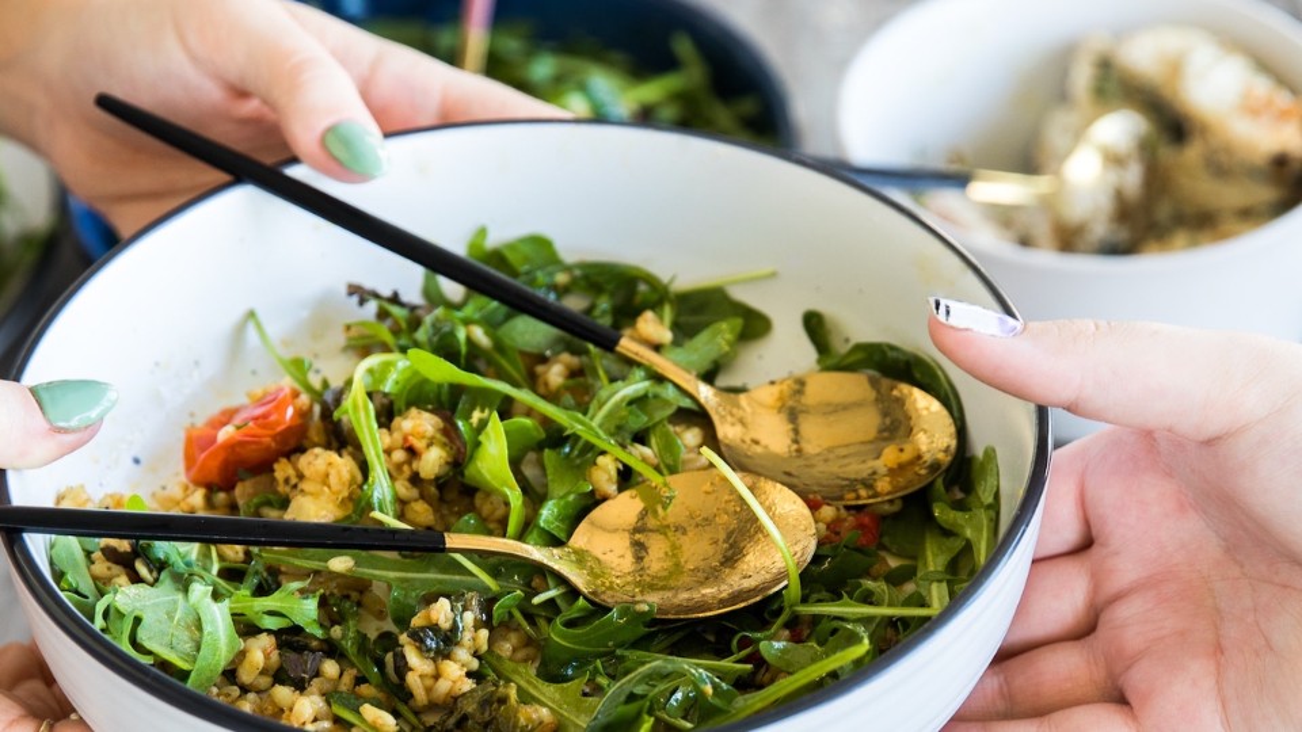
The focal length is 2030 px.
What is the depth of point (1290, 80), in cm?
64.4
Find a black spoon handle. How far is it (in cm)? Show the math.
Position in the image: (364, 224)
Edges: (95, 98), (616, 342)
Apparent size = √((616 - 95)² + (342 - 98)²) = 575 px
Actual size ≈ 13.6 cm
Distance from the camera = focal length · actual size / apparent size = 2030 · 13.6 / 575 = 48.0 cm
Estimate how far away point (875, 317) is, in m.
0.487
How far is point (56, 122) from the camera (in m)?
0.576
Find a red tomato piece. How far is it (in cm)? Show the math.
Position in the image: (244, 438)
Edges: (186, 471), (300, 410)
Apparent size = √((300 - 186)² + (471 - 410)²) = 129 px
Actual size ≈ 3.0 cm
Distance from the camera = focal length · actual size / apparent size = 2030 · 3.0 / 129 = 47.2 cm
